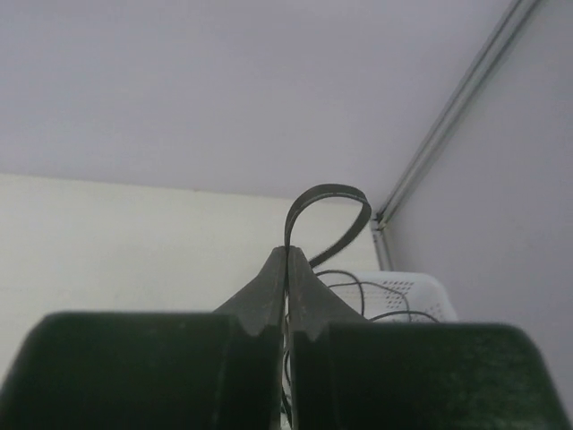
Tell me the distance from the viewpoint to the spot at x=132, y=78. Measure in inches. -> Estimated at 22.5in.
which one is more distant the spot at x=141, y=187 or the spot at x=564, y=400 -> The spot at x=141, y=187, I'd say.
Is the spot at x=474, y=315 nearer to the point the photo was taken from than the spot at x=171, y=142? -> Yep
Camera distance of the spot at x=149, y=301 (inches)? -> Depth: 24.8in.
